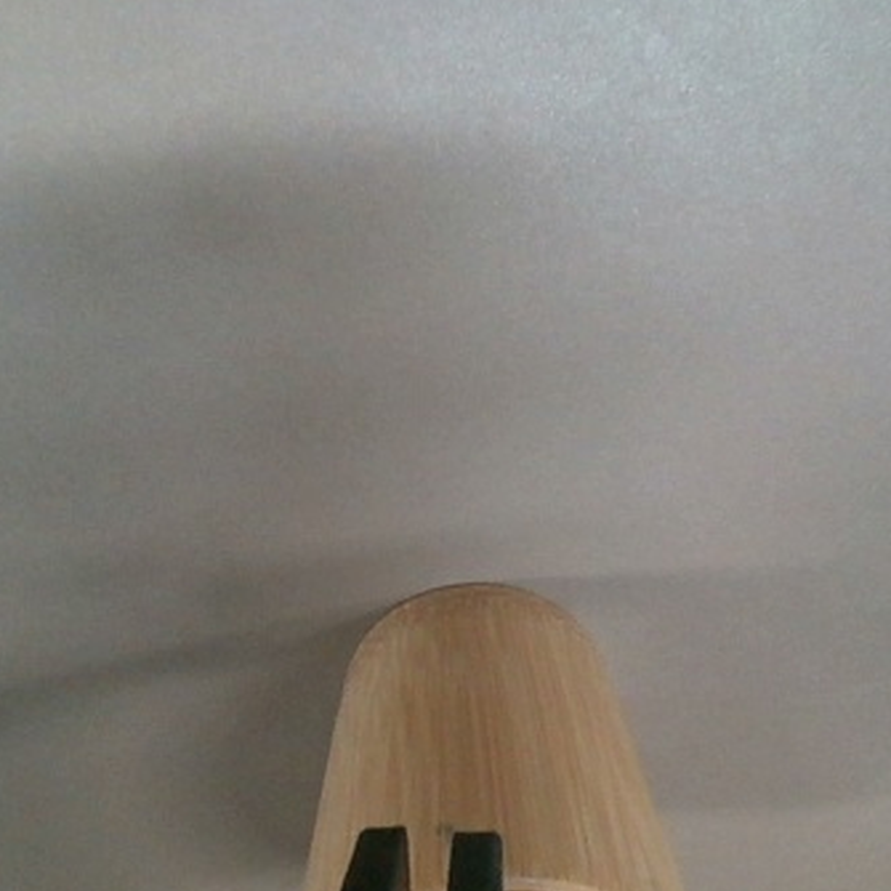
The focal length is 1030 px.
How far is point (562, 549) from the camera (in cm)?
29.8
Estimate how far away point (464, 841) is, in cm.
15.4
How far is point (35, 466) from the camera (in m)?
0.284
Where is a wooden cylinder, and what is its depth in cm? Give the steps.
Location: (477, 708)
Endpoints: (334, 739), (656, 812)
Size in pixels = sqrt((656 - 334)**2 + (812 - 739)**2) = 330 px
Actual size ~ 8.2 cm
Depth = focal length * actual size / size in pixels = 1030 * 8.2 / 330 = 25.6 cm
